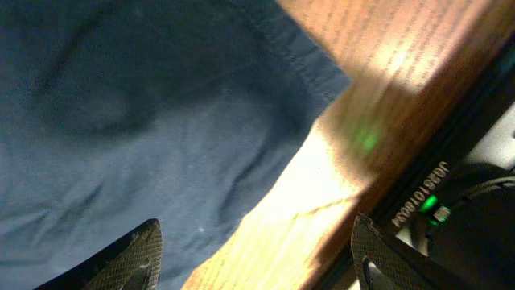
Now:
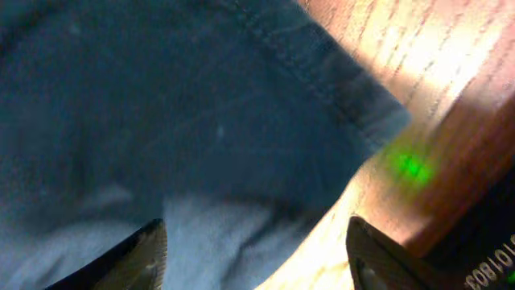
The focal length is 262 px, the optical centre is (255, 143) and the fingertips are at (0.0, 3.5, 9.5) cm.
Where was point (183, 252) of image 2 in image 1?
[192, 184]
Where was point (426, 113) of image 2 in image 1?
[370, 91]
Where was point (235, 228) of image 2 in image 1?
[231, 164]
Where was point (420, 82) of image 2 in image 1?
[365, 68]
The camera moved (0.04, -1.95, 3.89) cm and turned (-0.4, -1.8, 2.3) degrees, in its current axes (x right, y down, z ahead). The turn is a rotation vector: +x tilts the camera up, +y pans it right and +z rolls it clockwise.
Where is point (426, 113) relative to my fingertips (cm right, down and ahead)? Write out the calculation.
In image 1: (370, 91)
Lens distortion: small
Without the rotation = (370, 91) rotated by (0.4, 1.8, -2.3) degrees = (378, 84)
Parallax in x = 378 - 426 = -48 px
Pixels from centre = 378 - 255 = 123 px
Depth = (focal length * move right - pixels from centre * move ahead) / parallax = (262 * 0.04 - 123 * 3.89) / (-48) = (10.48 - 478.47) / (-48) = -467.99 / (-48) = 9.7 cm
Right of the camera = (x - centre x) * depth / focal length = (426 - 255) * 9.7 / 262 = 6.3 cm
Down from the camera = (y - centre y) * depth / focal length = (113 - 143) * 9.7 / 262 = -1.1 cm
Offset = (right, down, depth) - fingertips = (6.3, -1.1, 9.7) - (0.0, 3.5, 9.5) = (6.3, -4.6, 0.2) cm
Would the fingertips close on that exact spot? no
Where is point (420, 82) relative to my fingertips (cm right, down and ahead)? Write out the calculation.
In image 1: (365, 68)
Lens distortion: small
Without the rotation = (365, 68) rotated by (0.4, 1.8, -2.3) degrees = (372, 60)
Parallax in x = 372 - 420 = -48 px
Pixels from centre = 372 - 255 = 117 px
Depth = (focal length * move right - pixels from centre * move ahead) / parallax = (262 * 0.04 - 117 * 3.89) / (-48) = (10.48 - 455.13) / (-48) = -444.65 / (-48) = 9.3 cm
Right of the camera = (x - centre x) * depth / focal length = (420 - 255) * 9.3 / 262 = 5.9 cm
Down from the camera = (y - centre y) * depth / focal length = (82 - 143) * 9.3 / 262 = -2.2 cm
Offset = (right, down, depth) - fingertips = (5.9, -2.2, 9.3) - (0.0, 3.5, 9.5) = (5.9, -5.7, -0.2) cm
Would the fingertips close on that exact spot? no
